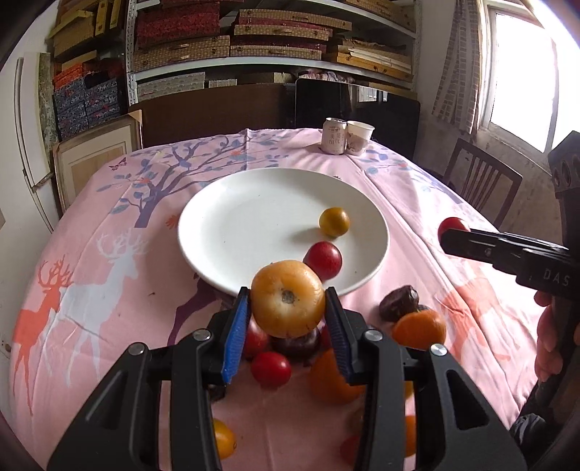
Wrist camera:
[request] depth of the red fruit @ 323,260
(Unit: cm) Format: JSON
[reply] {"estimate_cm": 20.7}
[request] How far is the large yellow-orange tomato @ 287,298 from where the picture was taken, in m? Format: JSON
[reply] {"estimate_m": 0.110}
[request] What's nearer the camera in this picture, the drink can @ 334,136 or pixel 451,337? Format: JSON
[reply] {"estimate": "pixel 451,337"}
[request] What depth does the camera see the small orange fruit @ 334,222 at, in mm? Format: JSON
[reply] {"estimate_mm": 267}
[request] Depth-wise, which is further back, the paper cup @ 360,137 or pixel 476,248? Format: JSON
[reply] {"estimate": "paper cup @ 360,137"}
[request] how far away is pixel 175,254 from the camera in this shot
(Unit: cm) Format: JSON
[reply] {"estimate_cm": 25.1}
